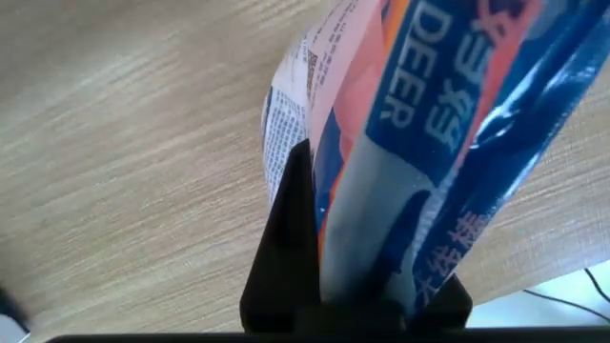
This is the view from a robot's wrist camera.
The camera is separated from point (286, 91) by 14.1 cm.
